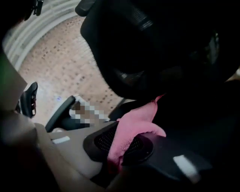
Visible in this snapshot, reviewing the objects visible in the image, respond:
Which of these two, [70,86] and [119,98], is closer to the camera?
[70,86]

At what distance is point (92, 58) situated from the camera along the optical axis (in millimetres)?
809

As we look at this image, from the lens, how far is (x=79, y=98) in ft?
2.327

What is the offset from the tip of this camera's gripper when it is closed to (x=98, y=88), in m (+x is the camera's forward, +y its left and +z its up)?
(0.811, 0.377, 0.155)

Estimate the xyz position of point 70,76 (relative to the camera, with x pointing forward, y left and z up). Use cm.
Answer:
(69.0, 78.6, 28.1)

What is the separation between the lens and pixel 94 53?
0.192 m

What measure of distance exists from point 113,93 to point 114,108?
0.291 meters

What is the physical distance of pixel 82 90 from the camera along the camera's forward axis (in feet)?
2.648

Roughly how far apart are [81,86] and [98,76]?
314mm

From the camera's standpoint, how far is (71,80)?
2.320 feet

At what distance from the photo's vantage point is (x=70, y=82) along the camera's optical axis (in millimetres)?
709

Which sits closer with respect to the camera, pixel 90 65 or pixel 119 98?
pixel 90 65

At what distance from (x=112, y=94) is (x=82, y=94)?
0.498 meters

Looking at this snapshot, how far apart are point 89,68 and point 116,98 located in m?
0.713

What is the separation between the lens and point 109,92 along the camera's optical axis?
1.015 metres

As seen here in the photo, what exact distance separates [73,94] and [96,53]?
877 mm

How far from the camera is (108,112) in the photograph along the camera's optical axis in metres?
1.051

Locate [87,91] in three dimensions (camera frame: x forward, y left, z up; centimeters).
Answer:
(84.6, 54.0, 4.9)

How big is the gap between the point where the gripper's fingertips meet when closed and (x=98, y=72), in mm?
960

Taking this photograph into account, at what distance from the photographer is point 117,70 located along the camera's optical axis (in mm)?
192

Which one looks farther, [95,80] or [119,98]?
[119,98]

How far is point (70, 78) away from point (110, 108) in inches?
33.27

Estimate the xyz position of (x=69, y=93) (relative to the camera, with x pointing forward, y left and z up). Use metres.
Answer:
(0.719, 0.801, 0.018)
